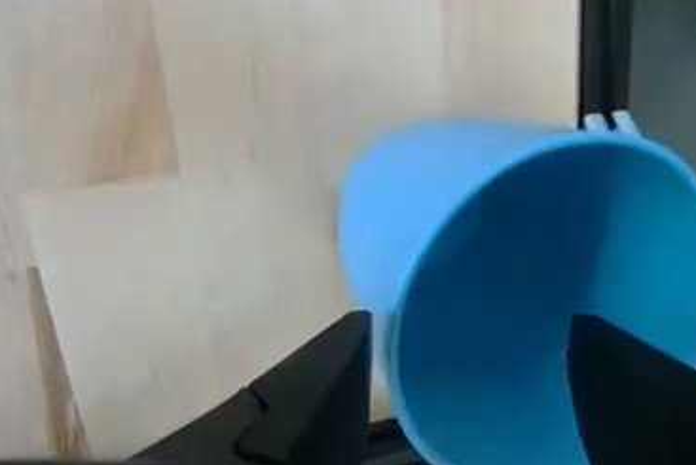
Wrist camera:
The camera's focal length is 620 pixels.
jaw tips to the blue mug at (x=545, y=317) forward along the approach axis: 5.0 cm
the blue mug at (x=545, y=317) left-right relation to gripper: right
